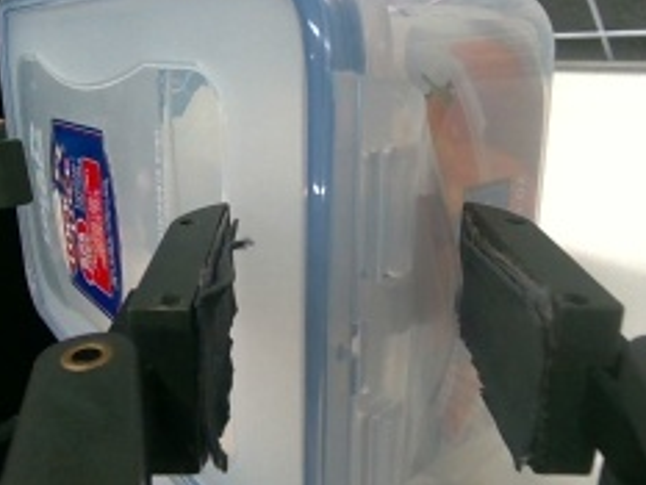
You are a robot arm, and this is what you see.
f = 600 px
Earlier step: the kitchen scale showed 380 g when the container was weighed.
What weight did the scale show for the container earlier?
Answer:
The scale showed 380 g.
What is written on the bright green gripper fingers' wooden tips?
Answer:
The gripper fingers are dark, not bright green, and their tips aren't wooden.
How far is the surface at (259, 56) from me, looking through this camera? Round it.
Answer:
0.10 meters
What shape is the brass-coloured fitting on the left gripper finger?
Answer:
It is a round ring.
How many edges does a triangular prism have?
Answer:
A triangular prism has nine edges.
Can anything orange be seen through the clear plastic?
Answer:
Yes, something orange can be seen through the plastic.
